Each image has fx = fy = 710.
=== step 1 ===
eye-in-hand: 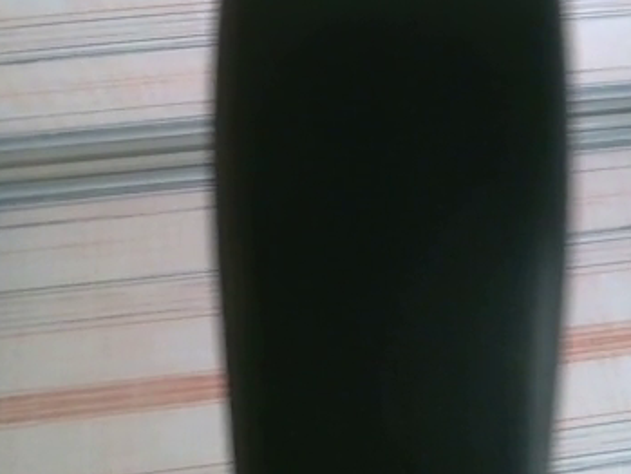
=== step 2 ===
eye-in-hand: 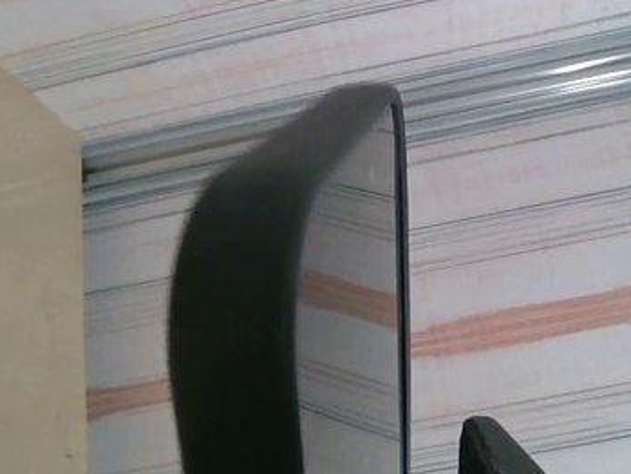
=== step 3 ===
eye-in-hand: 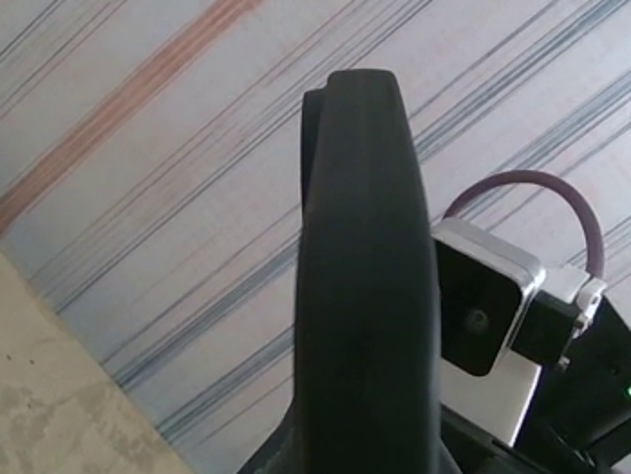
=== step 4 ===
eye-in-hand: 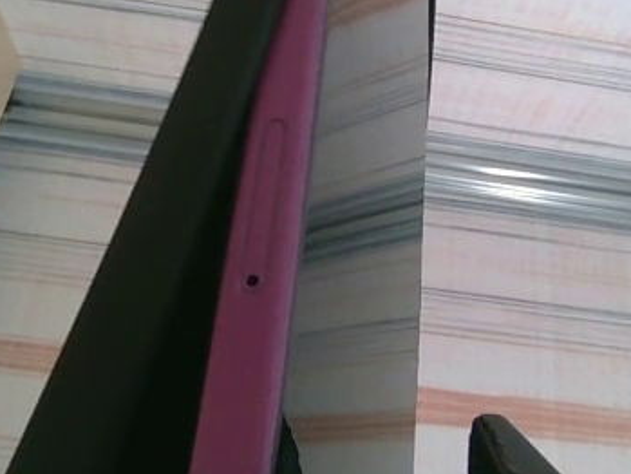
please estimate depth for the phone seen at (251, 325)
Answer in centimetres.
7.0
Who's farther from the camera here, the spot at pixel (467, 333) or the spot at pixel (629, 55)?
spot at pixel (467, 333)
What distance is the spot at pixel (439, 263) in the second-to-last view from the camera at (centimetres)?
23.3
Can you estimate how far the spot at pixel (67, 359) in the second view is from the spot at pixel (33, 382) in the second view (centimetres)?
6.4
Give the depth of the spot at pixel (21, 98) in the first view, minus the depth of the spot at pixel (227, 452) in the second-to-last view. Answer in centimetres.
-10.9
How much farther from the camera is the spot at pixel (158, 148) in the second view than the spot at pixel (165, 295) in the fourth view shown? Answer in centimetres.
72.3
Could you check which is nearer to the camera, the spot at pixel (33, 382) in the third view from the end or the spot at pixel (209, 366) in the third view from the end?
spot at pixel (209, 366) in the third view from the end
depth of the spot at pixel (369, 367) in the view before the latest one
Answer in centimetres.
5.8
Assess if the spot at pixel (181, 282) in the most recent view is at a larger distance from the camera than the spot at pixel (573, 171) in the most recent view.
No.
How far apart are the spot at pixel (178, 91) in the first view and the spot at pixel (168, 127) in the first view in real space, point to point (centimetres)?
6.4
